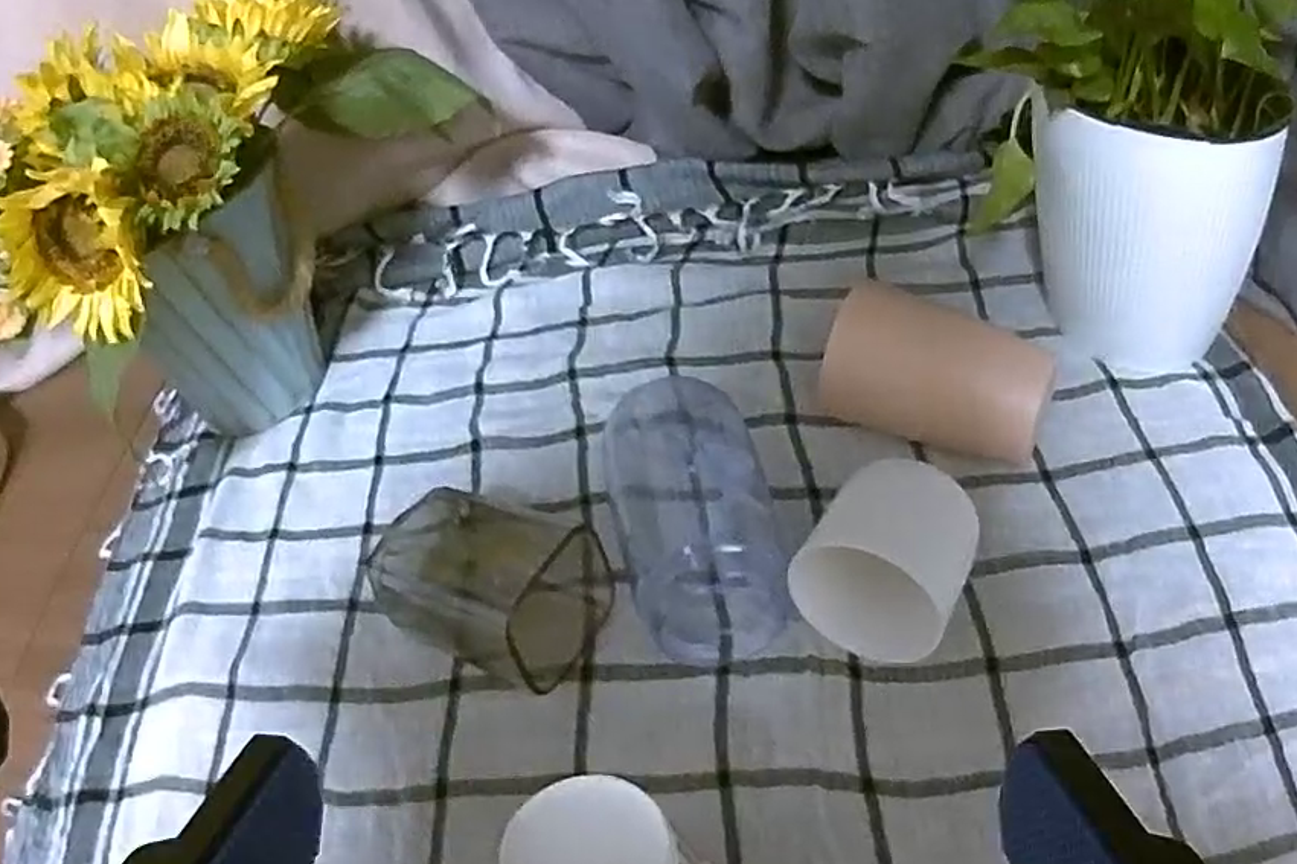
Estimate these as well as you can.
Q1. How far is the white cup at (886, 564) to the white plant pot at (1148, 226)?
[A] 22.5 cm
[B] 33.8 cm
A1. A

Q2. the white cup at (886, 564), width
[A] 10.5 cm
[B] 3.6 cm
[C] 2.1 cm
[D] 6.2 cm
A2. D

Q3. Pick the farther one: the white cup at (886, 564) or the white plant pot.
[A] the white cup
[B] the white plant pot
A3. B

